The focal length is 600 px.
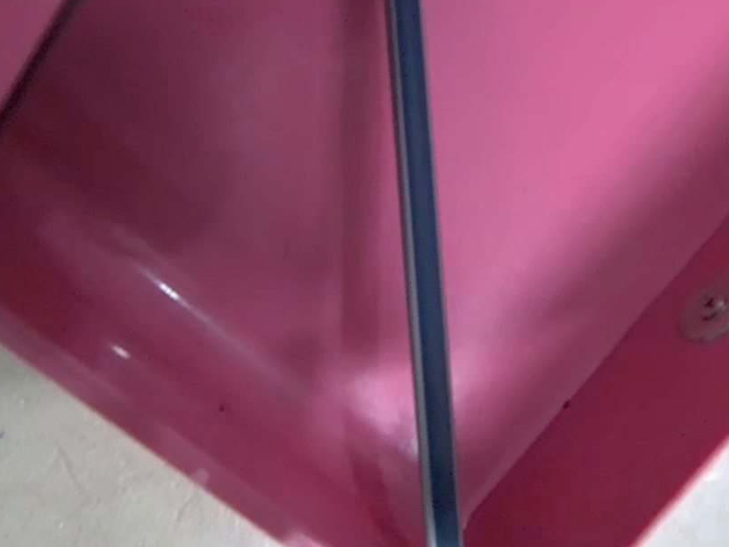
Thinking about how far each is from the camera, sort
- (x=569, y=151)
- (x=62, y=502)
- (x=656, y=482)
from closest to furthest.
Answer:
1. (x=656, y=482)
2. (x=569, y=151)
3. (x=62, y=502)

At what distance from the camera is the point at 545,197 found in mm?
132

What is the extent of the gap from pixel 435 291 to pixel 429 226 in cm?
1.1

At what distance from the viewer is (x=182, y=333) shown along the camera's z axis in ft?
0.435

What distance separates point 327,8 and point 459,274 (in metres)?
0.059

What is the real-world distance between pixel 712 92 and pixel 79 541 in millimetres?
178

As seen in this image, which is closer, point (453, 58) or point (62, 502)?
point (453, 58)

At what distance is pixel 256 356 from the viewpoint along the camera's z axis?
0.137 meters

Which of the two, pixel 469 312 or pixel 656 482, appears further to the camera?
pixel 469 312

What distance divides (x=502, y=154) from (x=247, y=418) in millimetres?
76

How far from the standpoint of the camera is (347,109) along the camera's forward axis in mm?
128

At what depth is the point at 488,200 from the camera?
0.434ft

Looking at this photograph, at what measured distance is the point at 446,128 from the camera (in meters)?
0.129

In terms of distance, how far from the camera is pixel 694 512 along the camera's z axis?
0.150 m

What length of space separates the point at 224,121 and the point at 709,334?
0.108m

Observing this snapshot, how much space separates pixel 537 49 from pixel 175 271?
0.292 feet

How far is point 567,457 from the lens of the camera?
0.130 m

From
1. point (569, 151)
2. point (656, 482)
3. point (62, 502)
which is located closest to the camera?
point (656, 482)

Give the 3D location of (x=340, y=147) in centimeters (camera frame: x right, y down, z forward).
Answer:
(-0.4, -2.5, 13.0)

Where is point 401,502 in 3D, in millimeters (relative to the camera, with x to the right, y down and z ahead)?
(9, 50, 140)

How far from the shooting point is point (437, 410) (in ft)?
0.359

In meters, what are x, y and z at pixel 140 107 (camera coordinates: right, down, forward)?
(-0.043, -0.031, 0.126)

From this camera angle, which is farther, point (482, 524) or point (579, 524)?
point (482, 524)
